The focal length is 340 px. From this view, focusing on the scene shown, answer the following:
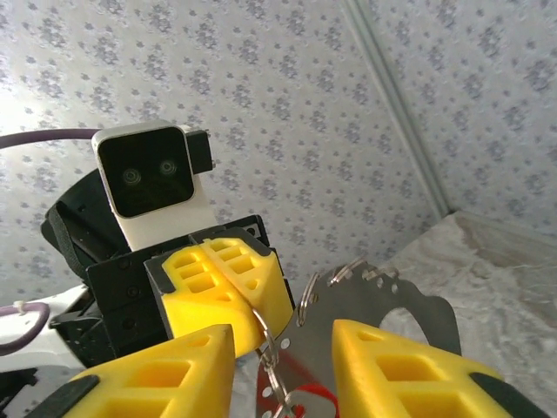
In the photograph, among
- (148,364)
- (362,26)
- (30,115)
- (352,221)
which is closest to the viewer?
(148,364)

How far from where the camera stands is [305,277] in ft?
2.69

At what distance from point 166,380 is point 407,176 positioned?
0.84 m

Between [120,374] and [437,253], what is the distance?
762mm

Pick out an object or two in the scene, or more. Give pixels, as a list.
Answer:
- keyring (269, 356)

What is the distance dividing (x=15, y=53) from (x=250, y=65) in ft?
1.35

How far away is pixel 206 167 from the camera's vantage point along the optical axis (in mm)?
197

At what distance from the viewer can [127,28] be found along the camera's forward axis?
620mm

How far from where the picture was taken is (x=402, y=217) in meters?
0.86

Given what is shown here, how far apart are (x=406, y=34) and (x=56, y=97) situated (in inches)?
26.18

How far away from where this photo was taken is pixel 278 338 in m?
0.12

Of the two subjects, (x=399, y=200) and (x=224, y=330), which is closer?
(x=224, y=330)

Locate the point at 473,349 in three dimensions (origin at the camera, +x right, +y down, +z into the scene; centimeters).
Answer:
(29.3, 21.3, 51.1)

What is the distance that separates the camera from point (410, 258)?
76.6 centimetres

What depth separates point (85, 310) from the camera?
29.3cm

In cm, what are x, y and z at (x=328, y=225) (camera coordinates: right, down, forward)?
(11.6, 3.7, 80.8)

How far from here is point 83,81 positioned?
0.62m

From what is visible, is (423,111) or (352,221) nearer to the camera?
(423,111)
